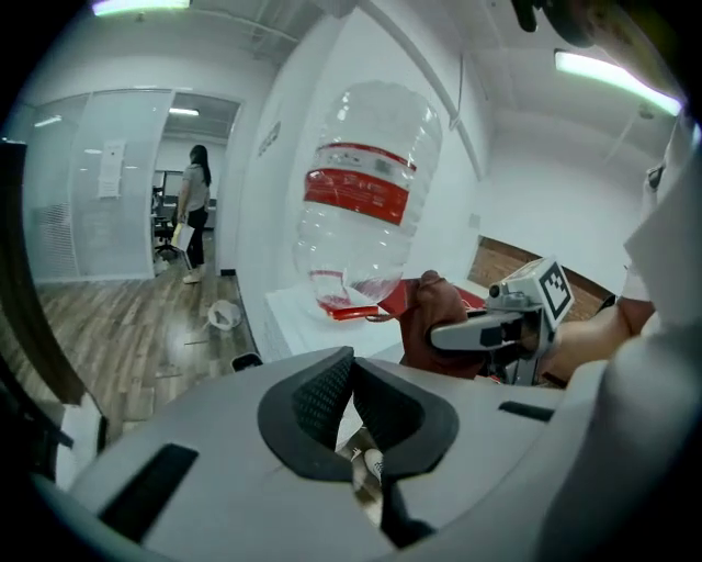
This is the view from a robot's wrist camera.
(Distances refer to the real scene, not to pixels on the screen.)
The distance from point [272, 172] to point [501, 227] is 256.4 centimeters.
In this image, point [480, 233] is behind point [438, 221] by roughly 61.1 centimeters.
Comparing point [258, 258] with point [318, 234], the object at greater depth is point [258, 258].
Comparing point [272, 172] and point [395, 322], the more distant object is point [272, 172].
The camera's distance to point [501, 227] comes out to 167.5 centimeters.
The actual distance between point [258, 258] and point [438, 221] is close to 137.3 centimeters.
